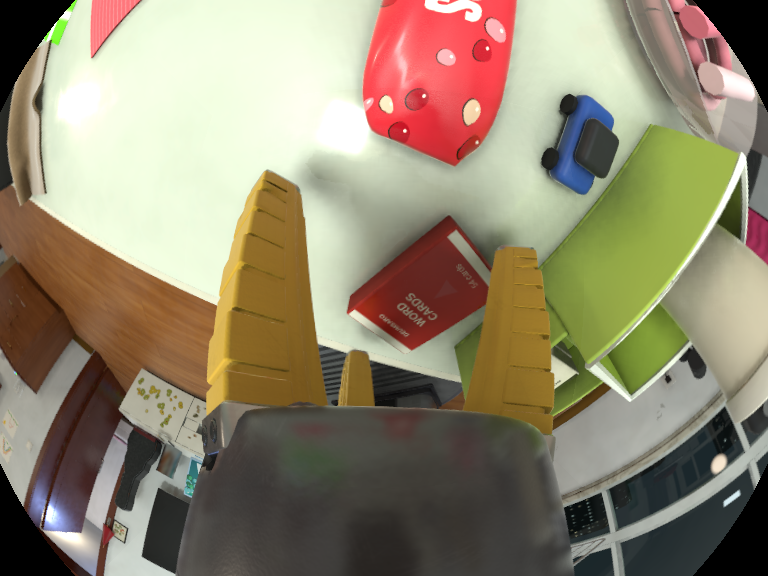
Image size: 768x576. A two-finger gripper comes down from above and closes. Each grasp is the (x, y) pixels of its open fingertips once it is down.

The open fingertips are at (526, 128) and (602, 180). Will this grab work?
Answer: No

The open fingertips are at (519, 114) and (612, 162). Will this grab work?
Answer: No

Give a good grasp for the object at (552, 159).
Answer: [[536, 183], [603, 101]]

